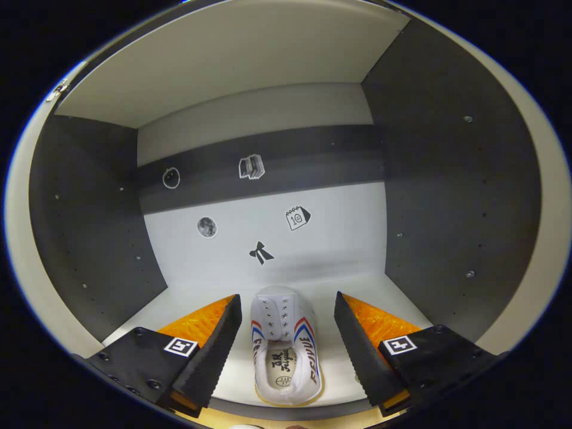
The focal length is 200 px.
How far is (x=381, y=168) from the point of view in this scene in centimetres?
29.5

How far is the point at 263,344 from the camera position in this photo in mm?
161

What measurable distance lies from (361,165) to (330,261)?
0.649ft

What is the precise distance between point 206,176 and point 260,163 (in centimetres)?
9.8

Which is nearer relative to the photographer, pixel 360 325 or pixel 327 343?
pixel 360 325

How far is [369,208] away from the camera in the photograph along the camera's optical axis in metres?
0.308

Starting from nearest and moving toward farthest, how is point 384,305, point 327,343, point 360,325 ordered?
point 360,325, point 327,343, point 384,305

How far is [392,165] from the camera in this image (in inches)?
10.16

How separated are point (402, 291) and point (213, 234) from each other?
35.3 centimetres

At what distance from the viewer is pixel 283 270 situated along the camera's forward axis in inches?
12.91

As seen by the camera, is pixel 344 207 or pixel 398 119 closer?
pixel 398 119

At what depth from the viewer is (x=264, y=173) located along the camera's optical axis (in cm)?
30.1

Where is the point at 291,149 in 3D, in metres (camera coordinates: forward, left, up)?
(0.294, -0.009, 0.119)

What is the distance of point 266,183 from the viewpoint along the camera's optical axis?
11.94 inches

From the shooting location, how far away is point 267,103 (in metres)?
0.283

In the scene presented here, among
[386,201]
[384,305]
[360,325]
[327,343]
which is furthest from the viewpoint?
[386,201]

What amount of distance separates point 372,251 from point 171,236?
0.384 meters

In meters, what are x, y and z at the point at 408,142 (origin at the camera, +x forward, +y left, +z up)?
(0.196, -0.160, 0.109)

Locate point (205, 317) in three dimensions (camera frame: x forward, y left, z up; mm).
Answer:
(98, 52, -75)

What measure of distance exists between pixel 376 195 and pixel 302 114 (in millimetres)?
204

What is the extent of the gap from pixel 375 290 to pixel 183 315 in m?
0.344

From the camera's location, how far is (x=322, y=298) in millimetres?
293

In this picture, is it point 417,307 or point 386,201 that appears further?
point 386,201
